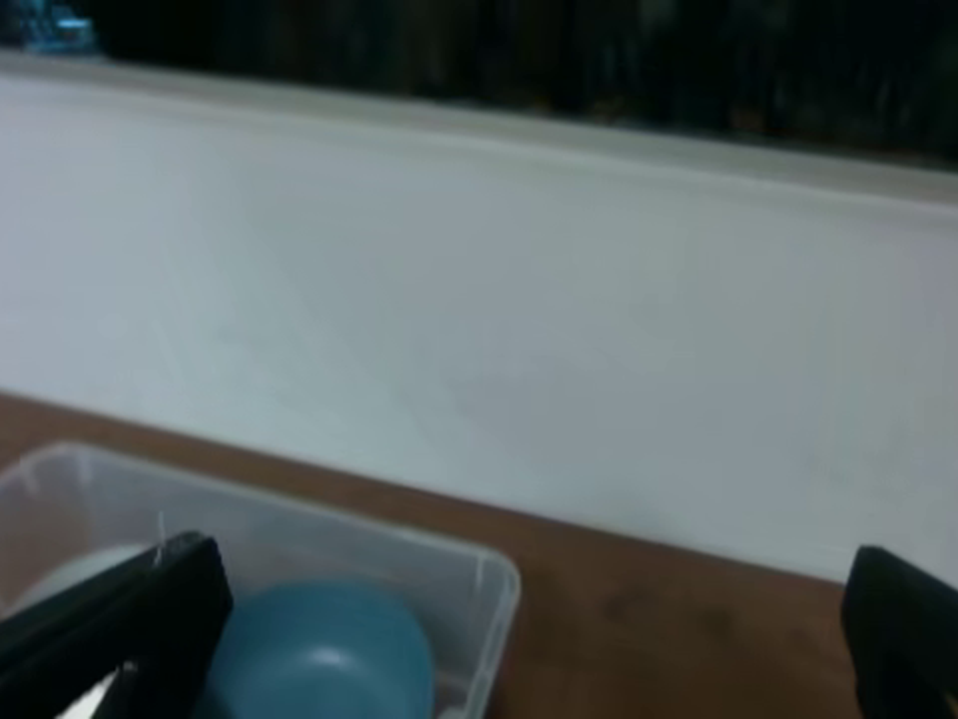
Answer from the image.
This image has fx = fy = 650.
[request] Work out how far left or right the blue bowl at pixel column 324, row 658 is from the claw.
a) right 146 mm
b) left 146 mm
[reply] b
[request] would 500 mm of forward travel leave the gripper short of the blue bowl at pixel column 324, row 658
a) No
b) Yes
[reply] a
